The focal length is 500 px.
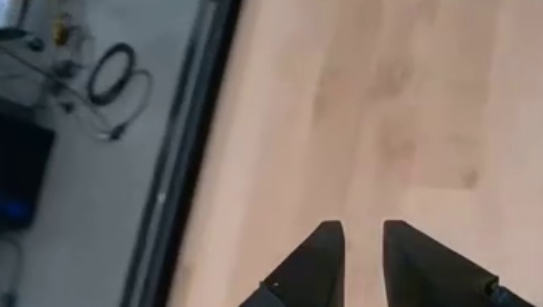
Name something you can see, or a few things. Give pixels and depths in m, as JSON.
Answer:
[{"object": "table", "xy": [364, 241], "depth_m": 0.347}]

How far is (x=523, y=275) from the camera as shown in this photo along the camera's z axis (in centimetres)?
27.6

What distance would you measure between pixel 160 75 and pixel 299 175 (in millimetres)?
1726

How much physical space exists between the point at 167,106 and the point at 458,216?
1.73 m

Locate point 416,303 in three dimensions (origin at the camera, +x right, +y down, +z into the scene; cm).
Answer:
(2.4, 2.5, 8.1)

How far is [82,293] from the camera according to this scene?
1.94 metres

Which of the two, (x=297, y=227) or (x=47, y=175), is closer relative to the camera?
(x=297, y=227)

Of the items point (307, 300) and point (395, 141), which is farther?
point (395, 141)

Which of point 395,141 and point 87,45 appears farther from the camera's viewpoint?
point 87,45

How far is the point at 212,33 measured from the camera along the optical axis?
50.1cm

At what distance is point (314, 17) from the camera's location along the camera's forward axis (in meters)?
0.44

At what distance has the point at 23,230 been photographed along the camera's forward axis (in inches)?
91.81

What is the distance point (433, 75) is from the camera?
350 millimetres

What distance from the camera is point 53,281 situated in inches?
81.70

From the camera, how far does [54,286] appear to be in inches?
81.40

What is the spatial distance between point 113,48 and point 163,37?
0.33m

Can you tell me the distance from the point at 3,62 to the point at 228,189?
293.5 centimetres

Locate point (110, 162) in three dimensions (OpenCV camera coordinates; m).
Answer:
(-0.638, 0.035, 2.069)
